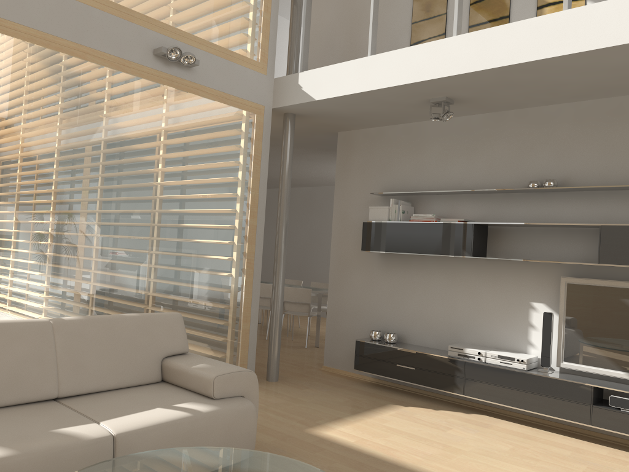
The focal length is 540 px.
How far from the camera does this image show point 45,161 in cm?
377

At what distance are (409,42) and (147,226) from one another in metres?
3.30

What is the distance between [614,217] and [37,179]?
431 centimetres

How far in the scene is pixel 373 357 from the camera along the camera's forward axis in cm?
535

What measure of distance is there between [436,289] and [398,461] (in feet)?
6.90

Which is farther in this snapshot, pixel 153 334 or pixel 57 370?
pixel 153 334

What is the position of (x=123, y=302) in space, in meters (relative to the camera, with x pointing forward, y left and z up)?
(4.24, 1.49, -0.51)

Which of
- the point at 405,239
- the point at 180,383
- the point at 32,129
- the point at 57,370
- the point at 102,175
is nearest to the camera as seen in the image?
the point at 57,370

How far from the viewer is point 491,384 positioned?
179 inches

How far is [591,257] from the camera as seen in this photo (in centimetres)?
439

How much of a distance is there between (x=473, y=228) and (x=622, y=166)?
1.23m

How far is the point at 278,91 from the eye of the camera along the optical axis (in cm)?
533

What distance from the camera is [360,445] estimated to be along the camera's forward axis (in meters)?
3.77

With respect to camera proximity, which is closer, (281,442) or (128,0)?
(281,442)

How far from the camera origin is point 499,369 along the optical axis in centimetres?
452

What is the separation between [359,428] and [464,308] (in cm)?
162

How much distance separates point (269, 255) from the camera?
1229 cm

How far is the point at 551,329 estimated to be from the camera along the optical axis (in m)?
4.42

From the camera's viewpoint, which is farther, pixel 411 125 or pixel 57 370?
pixel 411 125

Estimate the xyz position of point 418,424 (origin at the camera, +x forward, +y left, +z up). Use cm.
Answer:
(433, -83, -150)

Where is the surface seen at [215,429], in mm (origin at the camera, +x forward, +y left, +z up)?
(2958, 535, -1049)

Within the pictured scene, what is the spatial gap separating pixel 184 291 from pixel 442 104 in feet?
8.92

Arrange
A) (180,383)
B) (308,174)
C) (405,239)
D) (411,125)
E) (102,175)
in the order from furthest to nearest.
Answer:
(308,174) > (411,125) > (405,239) > (102,175) > (180,383)
